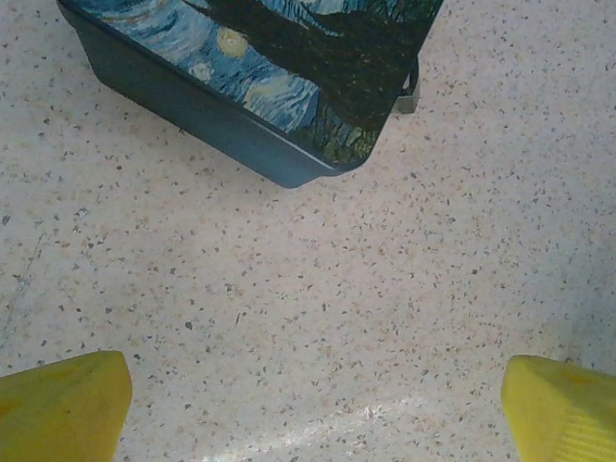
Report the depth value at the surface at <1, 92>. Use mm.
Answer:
193 millimeters
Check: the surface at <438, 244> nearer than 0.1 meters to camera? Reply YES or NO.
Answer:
NO
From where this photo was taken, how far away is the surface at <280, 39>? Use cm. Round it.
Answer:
16 centimeters
